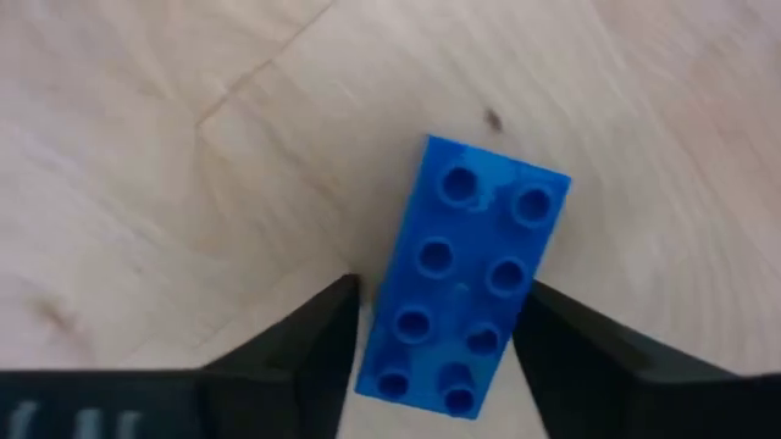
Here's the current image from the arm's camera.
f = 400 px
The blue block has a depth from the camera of 3.1 in.
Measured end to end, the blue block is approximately 2.2 in.
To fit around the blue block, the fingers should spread 1.1 in.
